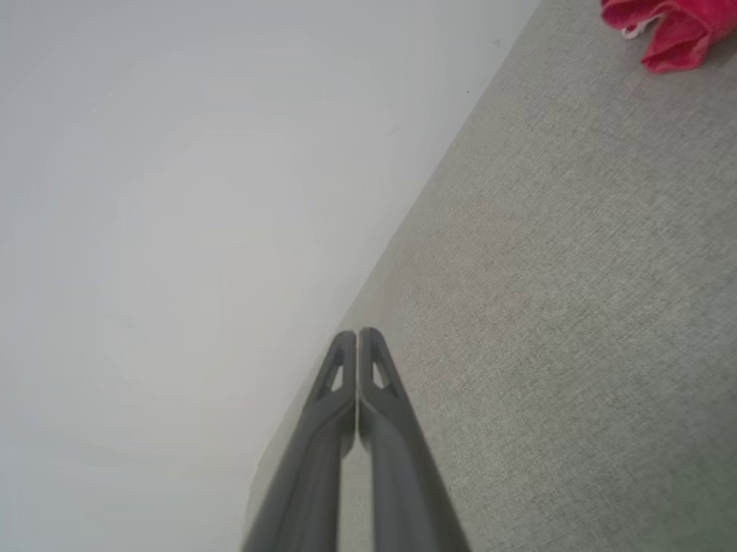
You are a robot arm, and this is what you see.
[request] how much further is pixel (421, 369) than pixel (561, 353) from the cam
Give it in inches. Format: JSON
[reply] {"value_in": 4}
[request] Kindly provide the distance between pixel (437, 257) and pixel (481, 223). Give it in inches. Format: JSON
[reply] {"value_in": 2}
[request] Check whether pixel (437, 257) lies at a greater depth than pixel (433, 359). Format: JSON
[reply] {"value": true}
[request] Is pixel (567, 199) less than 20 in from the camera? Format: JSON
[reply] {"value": true}
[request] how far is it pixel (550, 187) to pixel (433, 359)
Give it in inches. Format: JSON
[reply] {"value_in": 5}
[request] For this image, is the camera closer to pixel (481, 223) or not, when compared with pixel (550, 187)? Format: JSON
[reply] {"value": false}
